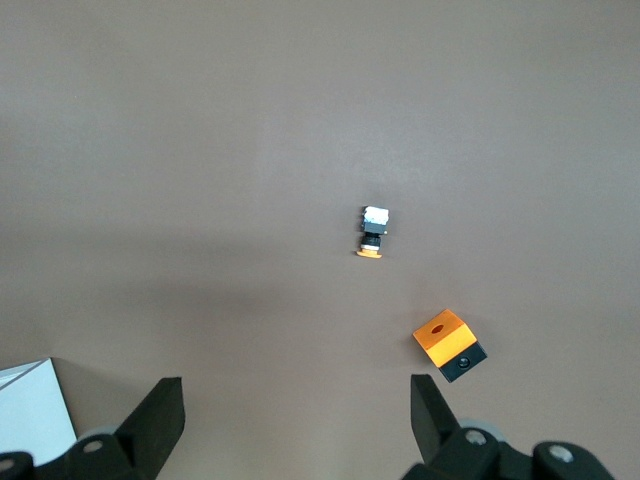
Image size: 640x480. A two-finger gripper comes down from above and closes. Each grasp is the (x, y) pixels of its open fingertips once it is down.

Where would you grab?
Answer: [[355, 228], [388, 233]]

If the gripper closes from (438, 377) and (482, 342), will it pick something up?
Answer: Yes

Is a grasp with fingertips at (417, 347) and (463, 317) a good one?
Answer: Yes

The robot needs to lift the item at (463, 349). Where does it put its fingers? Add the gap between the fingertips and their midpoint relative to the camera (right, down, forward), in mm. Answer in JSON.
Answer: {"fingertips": [[426, 363], [474, 329]], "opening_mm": 90, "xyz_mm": [197, 161, 593]}

